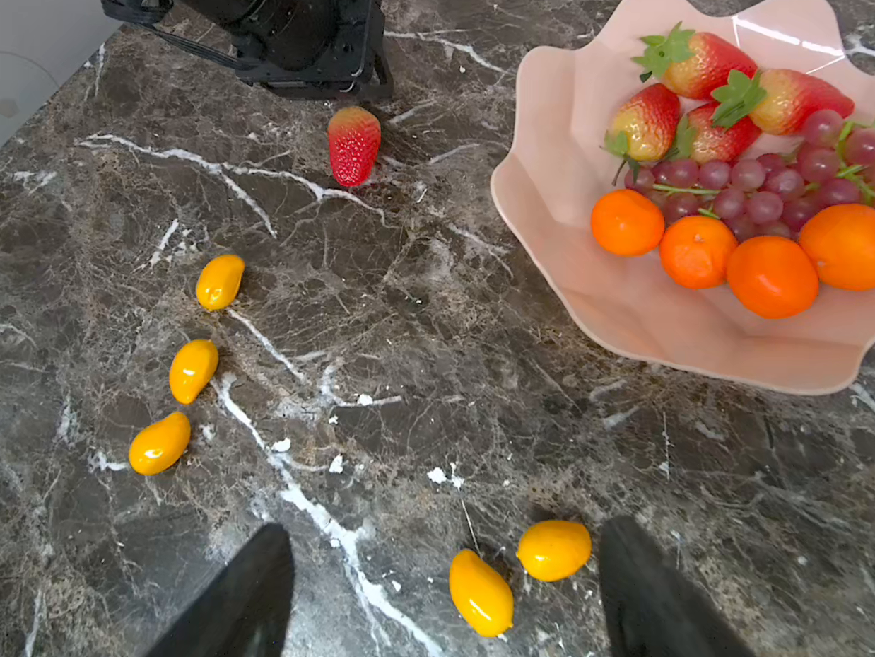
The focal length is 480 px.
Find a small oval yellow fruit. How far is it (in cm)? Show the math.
Location: (482, 597)
Opposite edges: (460, 612), (499, 576)
Span in the image = sqrt((499 - 460)^2 + (612 - 576)^2) = 53 px
True span ≈ 2.6 cm
Depth = focal length * true span / span in the image = 480 * 2.6 / 53 = 23.5 cm
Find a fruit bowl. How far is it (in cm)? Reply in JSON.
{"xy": [652, 320], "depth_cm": 27.2}
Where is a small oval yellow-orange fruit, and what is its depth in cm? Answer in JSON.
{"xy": [162, 441], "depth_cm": 29.6}
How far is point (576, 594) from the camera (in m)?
0.252
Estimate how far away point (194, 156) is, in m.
0.408
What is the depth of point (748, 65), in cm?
29.8
